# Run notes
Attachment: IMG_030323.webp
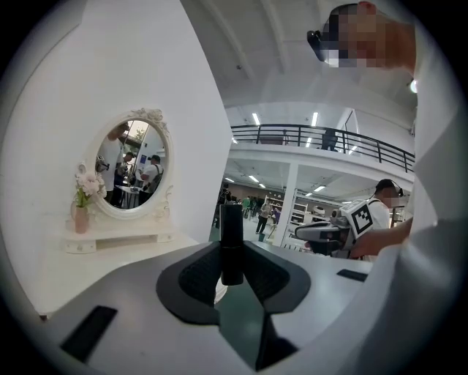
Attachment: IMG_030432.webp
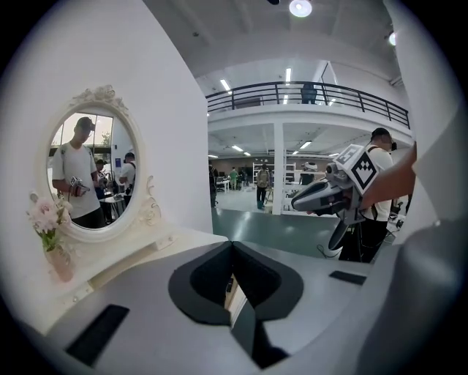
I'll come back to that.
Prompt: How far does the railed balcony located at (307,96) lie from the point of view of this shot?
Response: The railed balcony located at (307,96) is at a depth of 90.3 inches.

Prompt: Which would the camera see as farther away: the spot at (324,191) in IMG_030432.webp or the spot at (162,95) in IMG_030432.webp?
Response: Comparing the spot at (324,191) in IMG_030432.webp with the spot at (162,95) in IMG_030432.webp, the object at greater depth is the spot at (162,95) in IMG_030432.webp.

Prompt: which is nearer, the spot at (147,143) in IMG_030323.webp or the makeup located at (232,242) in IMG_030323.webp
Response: From the camera's viewpoint, the closer of the spot at (147,143) in IMG_030323.webp and the makeup located at (232,242) in IMG_030323.webp is the makeup located at (232,242) in IMG_030323.webp.

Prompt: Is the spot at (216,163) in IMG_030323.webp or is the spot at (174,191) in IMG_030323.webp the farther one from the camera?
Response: Looking at the spot at (216,163) in IMG_030323.webp and the spot at (174,191) in IMG_030323.webp, the one further back is the spot at (216,163) in IMG_030323.webp.

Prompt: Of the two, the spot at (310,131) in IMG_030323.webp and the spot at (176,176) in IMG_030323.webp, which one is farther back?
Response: Seen from the camera, of the spot at (310,131) in IMG_030323.webp and the spot at (176,176) in IMG_030323.webp the further one is the spot at (310,131) in IMG_030323.webp.

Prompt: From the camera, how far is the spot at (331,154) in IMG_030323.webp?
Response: Seen from the camera, the spot at (331,154) in IMG_030323.webp lies at a depth of 89.3 inches.

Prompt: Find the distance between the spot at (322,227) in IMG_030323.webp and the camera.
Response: Relative to the camera, the spot at (322,227) in IMG_030323.webp sits at a depth of 9.0 inches.

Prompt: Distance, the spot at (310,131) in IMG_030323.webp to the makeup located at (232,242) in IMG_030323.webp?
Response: The straight-line distance between the spot at (310,131) in IMG_030323.webp and the makeup located at (232,242) in IMG_030323.webp is 162.8 inches.

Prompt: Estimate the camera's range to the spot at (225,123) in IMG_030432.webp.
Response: Seen from the camera, the spot at (225,123) in IMG_030432.webp lies at a depth of 113.0 inches.

